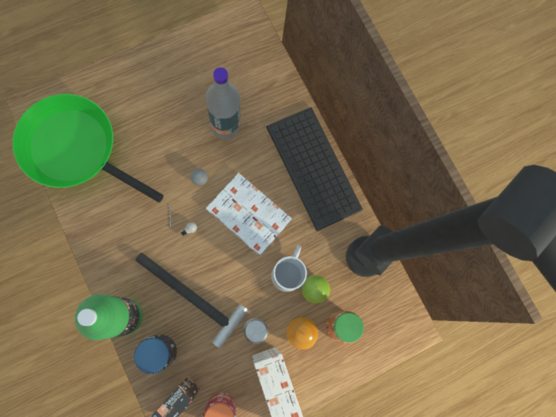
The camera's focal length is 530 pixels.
Q: How distant is the hammer seen at (197, 301) from the pan seen at (68, 144)? Answer in m.
A: About 0.51 m, straight-line.
Q: Depth estimate for the jar seen at (345, 326), please. Answer in m.
A: I'd estimate 1.18 m.
Q: So how far is the jar seen at (345, 326) from the surface at (334, 190)? Answer in m.
A: Around 0.35 m.
Q: Now find how far the surface at (288, 162) is from the bulb seen at (189, 229). Answer in m.
A: Around 0.30 m, point to point.
Q: What's the z-distance of the hammer seen at (197, 301) from the camera? Answer in m.
A: Approximately 1.26 m.
